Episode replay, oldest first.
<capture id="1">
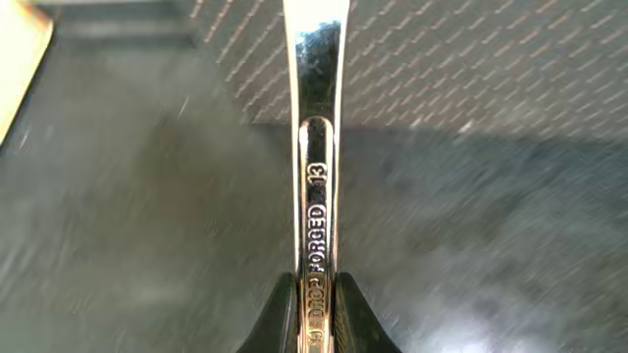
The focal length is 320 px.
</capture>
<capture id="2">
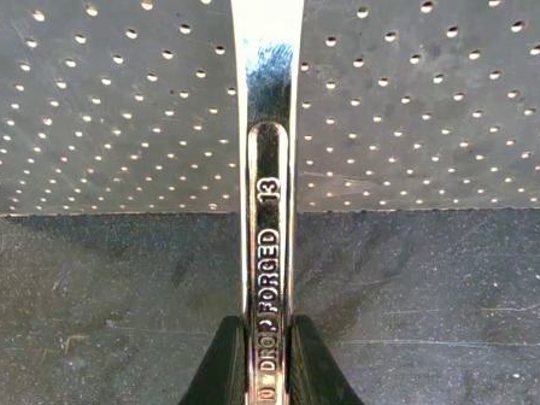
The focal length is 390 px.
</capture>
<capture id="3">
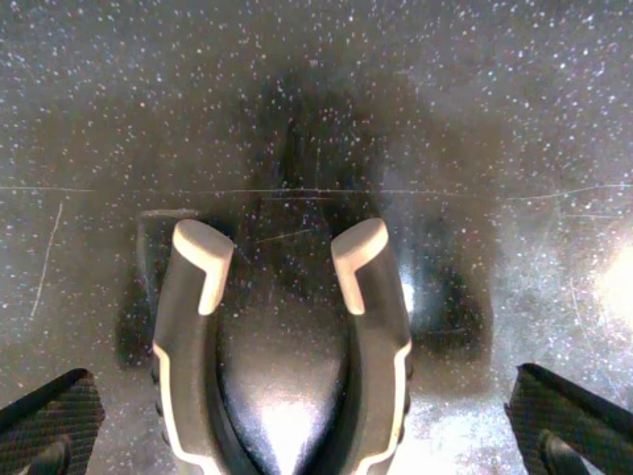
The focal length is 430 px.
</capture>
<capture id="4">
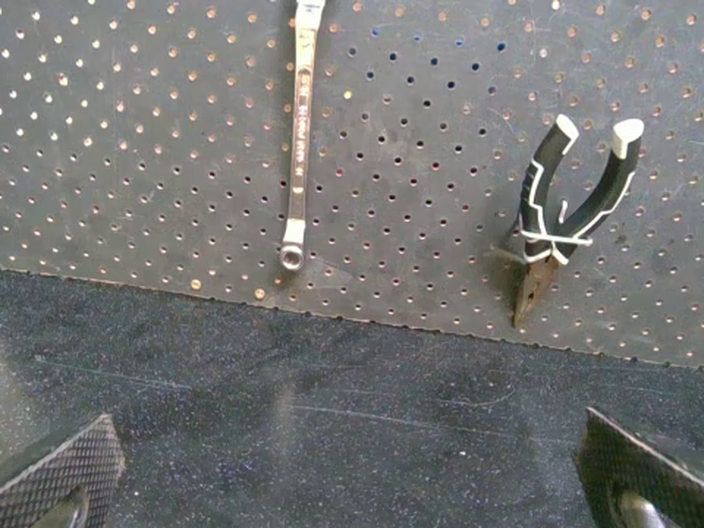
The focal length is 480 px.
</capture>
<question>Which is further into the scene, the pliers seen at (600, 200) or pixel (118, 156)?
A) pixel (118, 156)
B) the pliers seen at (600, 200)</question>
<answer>A)</answer>
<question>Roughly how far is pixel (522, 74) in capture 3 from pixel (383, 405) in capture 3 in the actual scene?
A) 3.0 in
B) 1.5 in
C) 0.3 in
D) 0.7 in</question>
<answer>A)</answer>
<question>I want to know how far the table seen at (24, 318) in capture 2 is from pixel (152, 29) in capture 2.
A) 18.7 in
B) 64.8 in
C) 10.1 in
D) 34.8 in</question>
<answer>C)</answer>
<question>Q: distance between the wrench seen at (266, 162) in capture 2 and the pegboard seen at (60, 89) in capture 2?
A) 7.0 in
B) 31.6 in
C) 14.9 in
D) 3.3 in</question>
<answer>A)</answer>
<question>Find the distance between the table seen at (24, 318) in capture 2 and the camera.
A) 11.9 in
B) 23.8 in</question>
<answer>A)</answer>
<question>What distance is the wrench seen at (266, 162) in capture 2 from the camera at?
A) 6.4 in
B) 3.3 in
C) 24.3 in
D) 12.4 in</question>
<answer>B)</answer>
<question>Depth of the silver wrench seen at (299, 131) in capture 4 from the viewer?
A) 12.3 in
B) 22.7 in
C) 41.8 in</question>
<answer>A)</answer>
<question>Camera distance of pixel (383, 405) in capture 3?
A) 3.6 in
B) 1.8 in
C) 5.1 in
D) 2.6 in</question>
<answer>A)</answer>
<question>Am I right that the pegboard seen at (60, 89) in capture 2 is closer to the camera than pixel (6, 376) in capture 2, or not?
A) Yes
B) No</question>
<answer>A)</answer>
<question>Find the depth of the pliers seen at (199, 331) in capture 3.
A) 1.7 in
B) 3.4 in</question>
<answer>B)</answer>
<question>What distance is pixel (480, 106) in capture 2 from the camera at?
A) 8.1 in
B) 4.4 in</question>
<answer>A)</answer>
